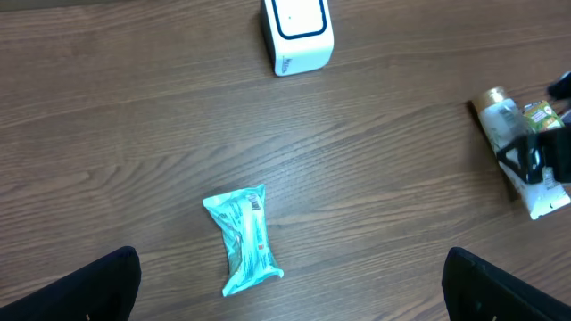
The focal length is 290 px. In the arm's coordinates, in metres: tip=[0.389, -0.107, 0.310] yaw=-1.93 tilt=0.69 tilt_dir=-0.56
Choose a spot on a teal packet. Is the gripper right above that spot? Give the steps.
Teal packet: at (235, 208)
Going straight down, the gripper lands at: (249, 236)
Offset right in the picture: about -0.019 m
Offset up in the picture: about 0.036 m
Picture right, in the arm's axes = (cos(yaw), sin(yaw)) = (cos(-1.93), sin(-1.93)) = (-0.352, -0.936)
Picture up, in the arm's axes = (-sin(yaw), cos(yaw)) = (0.936, -0.352)
Move = offset right * picture right + offset up * picture up = -0.019 * (-0.352, -0.936) + 0.036 * (0.936, -0.352) = (0.040, 0.005) m
Target = tip + move = (0.389, -0.107) + (0.040, 0.005) = (0.429, -0.102) m
Distance to move = sqrt(0.040^2 + 0.005^2) = 0.040 m
Lined up (within 0.02 m)? 0.040 >= 0.02, so no
